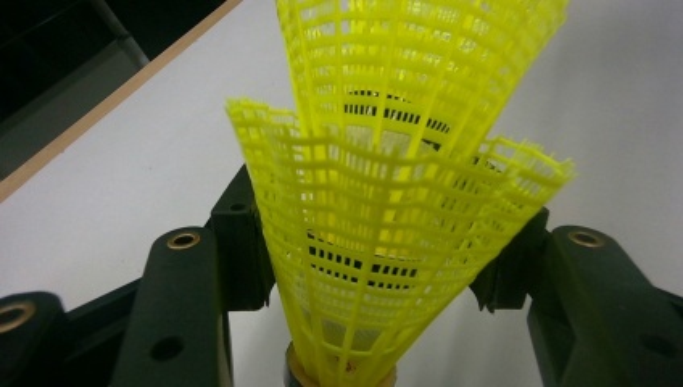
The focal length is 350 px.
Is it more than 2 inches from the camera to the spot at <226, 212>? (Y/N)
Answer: Y
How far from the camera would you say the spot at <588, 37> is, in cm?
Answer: 23.1
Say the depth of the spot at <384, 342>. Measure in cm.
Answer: 7.3
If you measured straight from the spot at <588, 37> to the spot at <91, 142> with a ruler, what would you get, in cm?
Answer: 41.7
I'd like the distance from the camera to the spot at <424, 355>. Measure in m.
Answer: 0.132
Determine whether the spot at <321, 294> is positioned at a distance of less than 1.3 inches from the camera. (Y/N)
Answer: N
